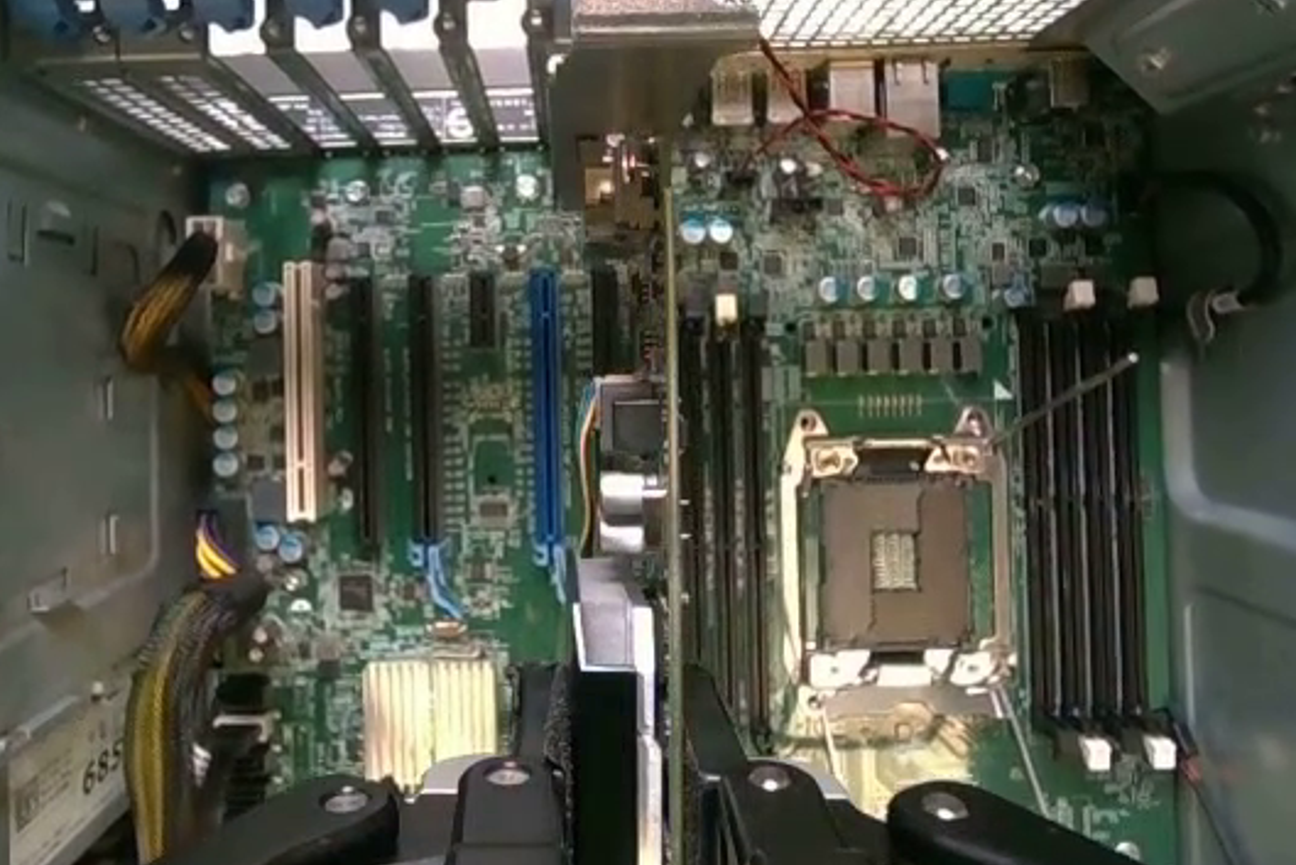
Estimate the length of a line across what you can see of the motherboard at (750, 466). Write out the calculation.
Real size ≈ 32.2 cm
Endpoints: (209, 477), (1157, 459)
Size in pixels = √((1157 - 209)² + (477 - 459)²) = 948 px
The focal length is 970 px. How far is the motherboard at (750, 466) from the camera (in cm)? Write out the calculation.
Depth = focal length × real size / size in pixels = 970 × 32.2 / 948 = 32.9 cm
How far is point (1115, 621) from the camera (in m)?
0.319
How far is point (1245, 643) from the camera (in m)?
0.286
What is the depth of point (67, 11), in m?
0.218
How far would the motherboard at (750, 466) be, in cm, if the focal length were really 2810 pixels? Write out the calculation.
Depth = focal length × real size / size in pixels = 2810 × 32.2 / 948 = 95.4 cm
